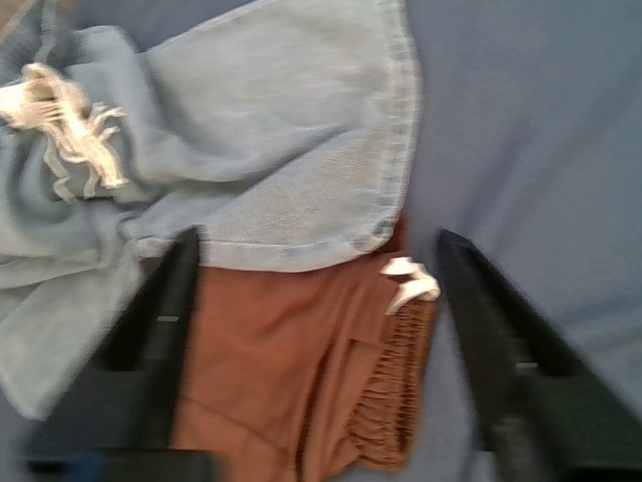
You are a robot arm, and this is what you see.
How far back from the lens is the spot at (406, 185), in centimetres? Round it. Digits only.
31
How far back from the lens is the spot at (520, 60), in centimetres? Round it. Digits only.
29
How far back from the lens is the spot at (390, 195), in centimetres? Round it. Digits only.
30
